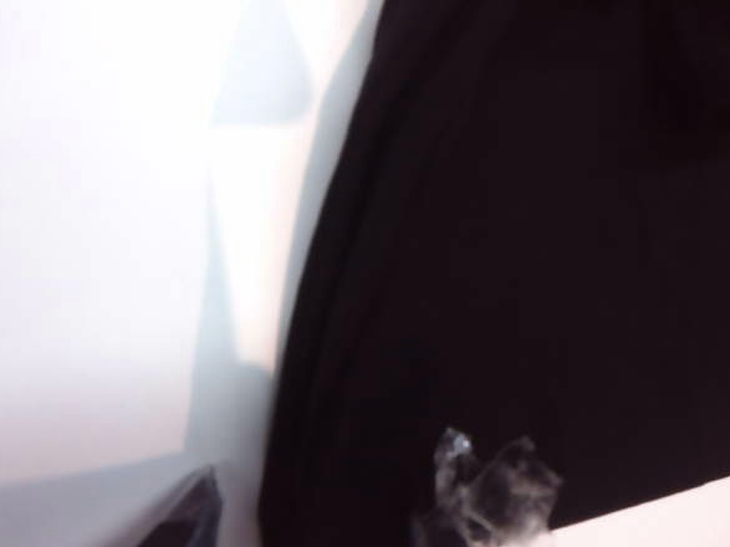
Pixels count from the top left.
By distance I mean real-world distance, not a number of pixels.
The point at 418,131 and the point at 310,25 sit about 3 cm from each other.
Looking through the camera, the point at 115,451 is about 10 cm away.
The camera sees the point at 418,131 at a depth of 12 cm.
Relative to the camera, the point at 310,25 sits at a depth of 11 cm.
